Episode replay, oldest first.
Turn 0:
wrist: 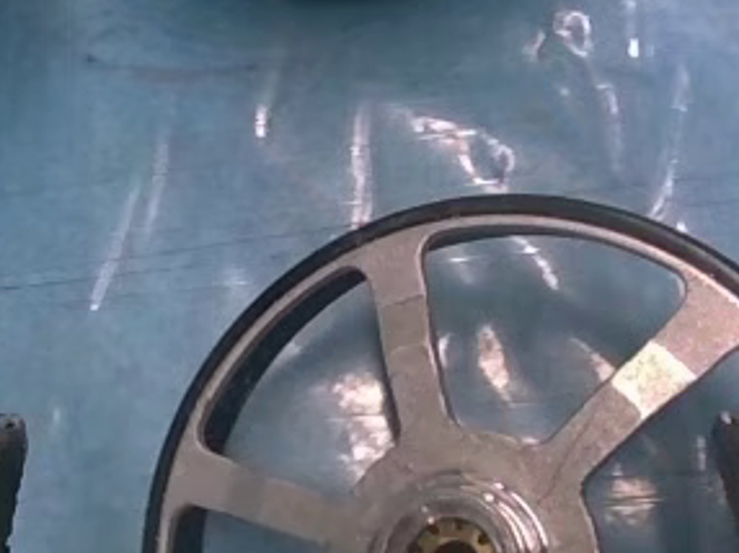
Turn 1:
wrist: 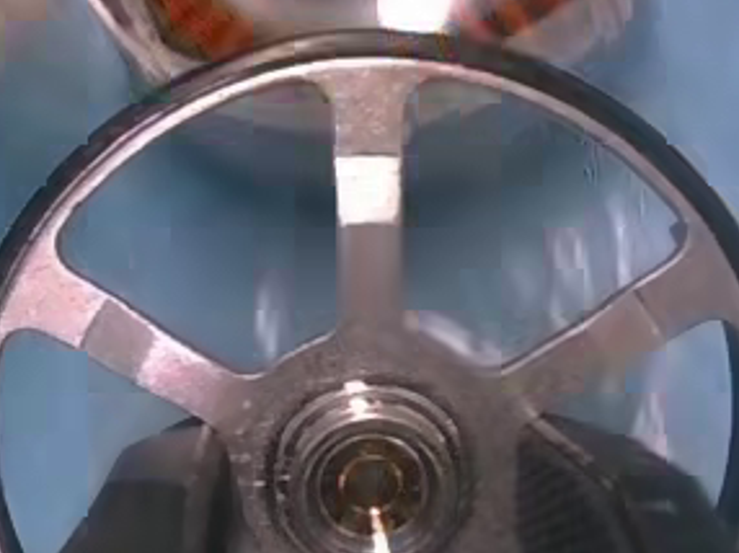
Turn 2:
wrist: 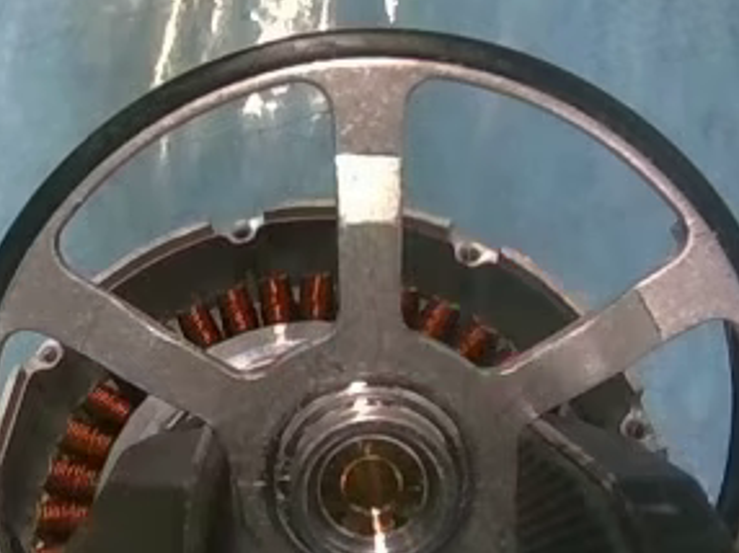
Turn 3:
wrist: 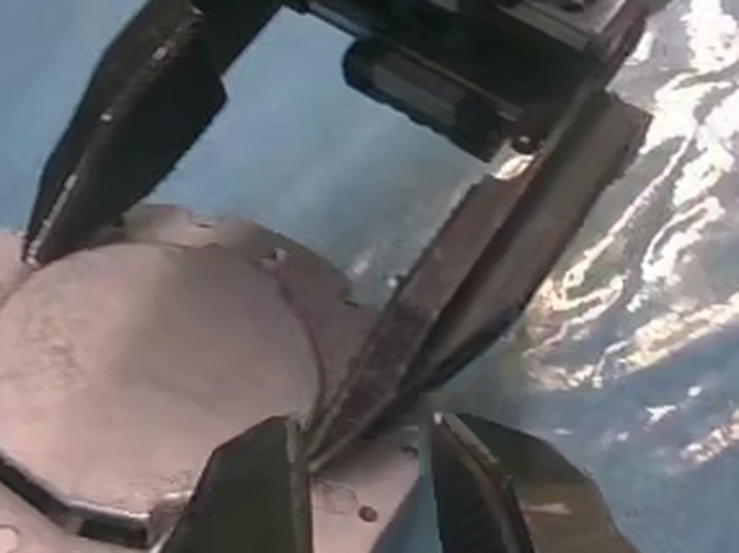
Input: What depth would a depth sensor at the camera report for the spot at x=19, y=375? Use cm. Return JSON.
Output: {"estimate_cm": 15.9}
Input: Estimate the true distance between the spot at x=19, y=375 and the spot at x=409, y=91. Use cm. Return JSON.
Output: {"estimate_cm": 8.9}
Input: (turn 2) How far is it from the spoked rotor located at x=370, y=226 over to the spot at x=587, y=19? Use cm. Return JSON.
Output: {"estimate_cm": 12.5}
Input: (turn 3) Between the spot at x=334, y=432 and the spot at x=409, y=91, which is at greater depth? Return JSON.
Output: {"estimate": "spot at x=409, y=91"}
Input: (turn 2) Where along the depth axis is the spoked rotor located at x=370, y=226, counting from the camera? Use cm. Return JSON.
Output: {"estimate_cm": 10.4}
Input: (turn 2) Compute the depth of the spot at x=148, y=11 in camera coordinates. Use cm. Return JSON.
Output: {"estimate_cm": 22.0}
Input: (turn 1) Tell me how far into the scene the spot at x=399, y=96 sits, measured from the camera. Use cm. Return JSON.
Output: {"estimate_cm": 9.4}
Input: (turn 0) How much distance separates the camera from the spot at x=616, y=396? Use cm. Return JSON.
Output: {"estimate_cm": 10.9}
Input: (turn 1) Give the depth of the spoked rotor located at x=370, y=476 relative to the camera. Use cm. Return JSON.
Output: {"estimate_cm": 9.6}
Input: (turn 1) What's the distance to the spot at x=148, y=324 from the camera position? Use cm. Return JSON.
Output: {"estimate_cm": 10.2}
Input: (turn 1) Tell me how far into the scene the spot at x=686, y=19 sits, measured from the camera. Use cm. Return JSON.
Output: {"estimate_cm": 17.2}
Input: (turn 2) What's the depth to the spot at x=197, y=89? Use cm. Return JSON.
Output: {"estimate_cm": 10.8}
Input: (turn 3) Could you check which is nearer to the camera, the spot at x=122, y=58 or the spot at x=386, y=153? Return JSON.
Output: {"estimate": "spot at x=122, y=58"}
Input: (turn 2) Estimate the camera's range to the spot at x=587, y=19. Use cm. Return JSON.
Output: {"estimate_cm": 21.3}
